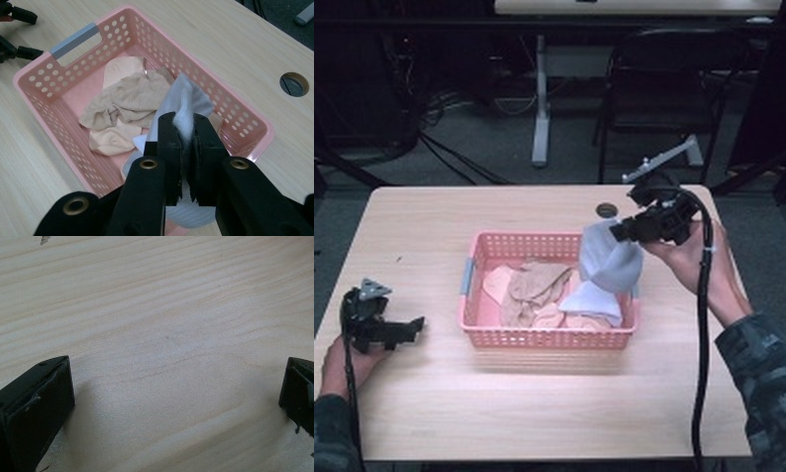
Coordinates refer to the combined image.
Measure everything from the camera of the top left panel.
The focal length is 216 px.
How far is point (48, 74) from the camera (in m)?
0.33
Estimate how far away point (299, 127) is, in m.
0.34
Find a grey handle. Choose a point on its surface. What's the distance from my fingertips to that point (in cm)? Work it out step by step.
Where the fingertips would meet: at (179, 129), depth ≈ 11.2 cm
Grey handle: at (74, 41), depth ≈ 31.7 cm
Ahead = object depth - fingertip depth = 31.7 - 11.2 = 20.5 cm
Right of the fingertips ≈ -13.8 cm
Down from the fingertips ≈ -11.8 cm
Distance = √(ahead² + right² + down²) = √(20.5² + (-13.8)² + (-11.8)²) = 27.4 cm
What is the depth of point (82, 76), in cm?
37.4
